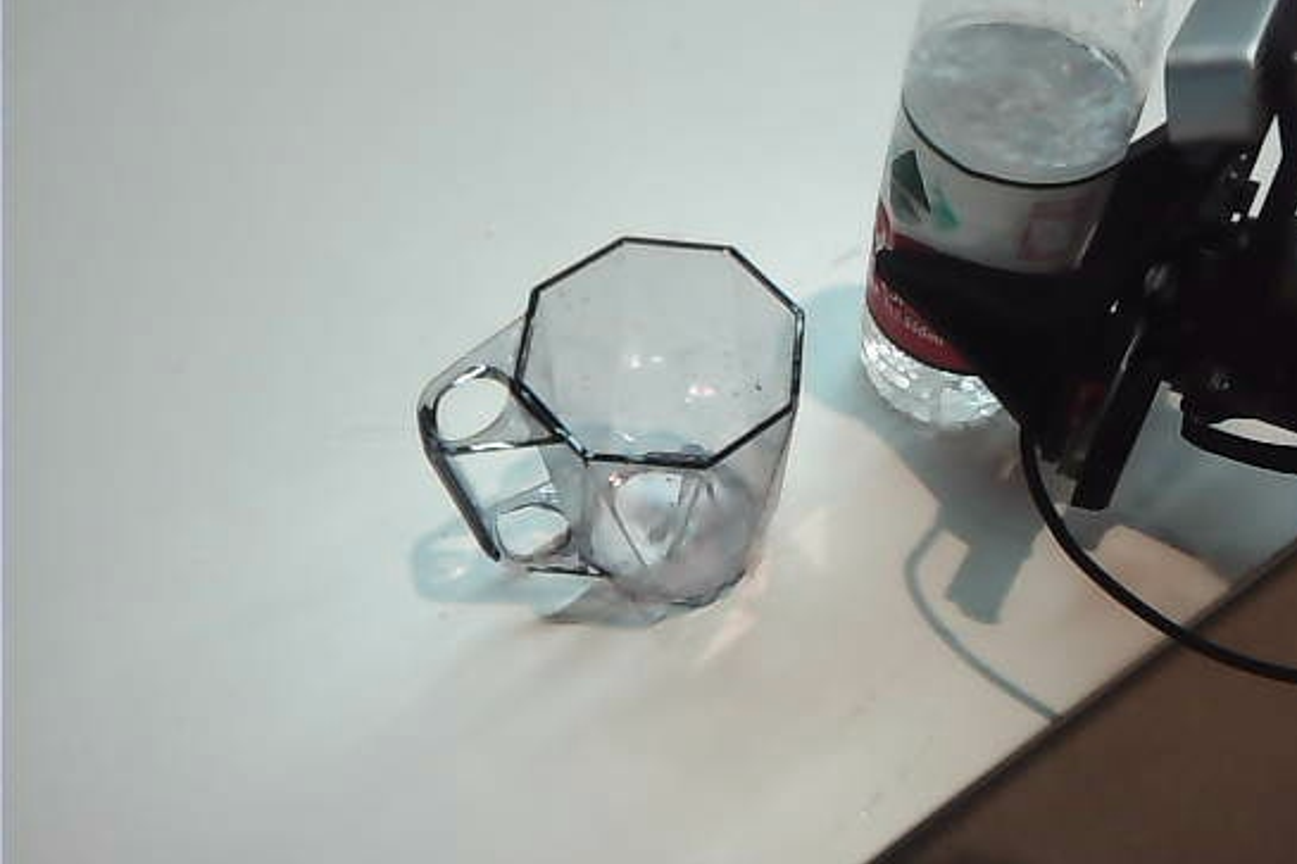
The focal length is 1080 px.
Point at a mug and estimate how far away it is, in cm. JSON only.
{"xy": [648, 367], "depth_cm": 34.7}
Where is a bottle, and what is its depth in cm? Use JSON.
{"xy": [1038, 34], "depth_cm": 28.2}
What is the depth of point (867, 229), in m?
0.464
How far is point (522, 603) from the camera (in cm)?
36.8
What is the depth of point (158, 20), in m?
0.506
